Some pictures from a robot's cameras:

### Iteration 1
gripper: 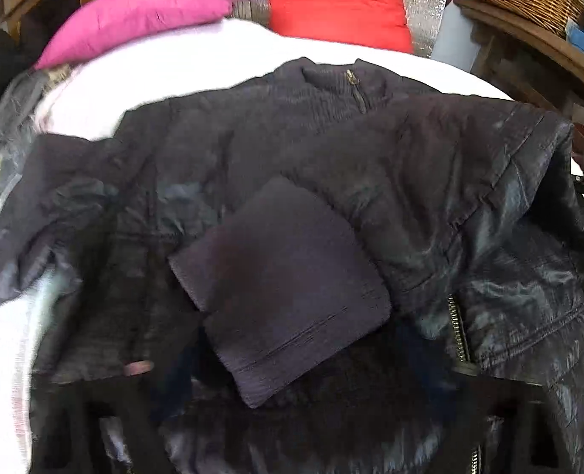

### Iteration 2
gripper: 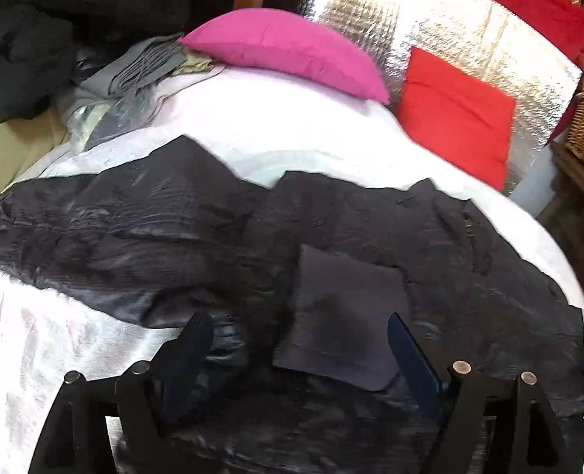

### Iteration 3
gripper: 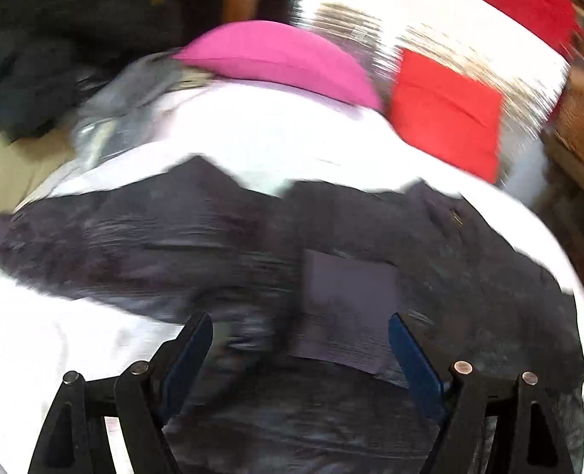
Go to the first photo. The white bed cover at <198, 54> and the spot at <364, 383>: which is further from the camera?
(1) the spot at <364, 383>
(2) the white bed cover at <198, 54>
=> 2
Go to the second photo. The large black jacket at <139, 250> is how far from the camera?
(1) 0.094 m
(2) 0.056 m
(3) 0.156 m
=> 3
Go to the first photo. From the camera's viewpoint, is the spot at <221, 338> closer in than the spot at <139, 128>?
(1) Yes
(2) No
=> 1
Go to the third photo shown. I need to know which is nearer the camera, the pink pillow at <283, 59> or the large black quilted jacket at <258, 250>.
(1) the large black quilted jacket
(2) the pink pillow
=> 1
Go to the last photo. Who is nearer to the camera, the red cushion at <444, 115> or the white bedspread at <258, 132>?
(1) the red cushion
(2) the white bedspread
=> 2
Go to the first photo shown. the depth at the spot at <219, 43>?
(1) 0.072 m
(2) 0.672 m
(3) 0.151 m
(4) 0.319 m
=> 4
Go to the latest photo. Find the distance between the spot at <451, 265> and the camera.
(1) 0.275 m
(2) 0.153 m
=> 1
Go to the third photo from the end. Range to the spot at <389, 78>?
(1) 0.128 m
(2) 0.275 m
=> 2
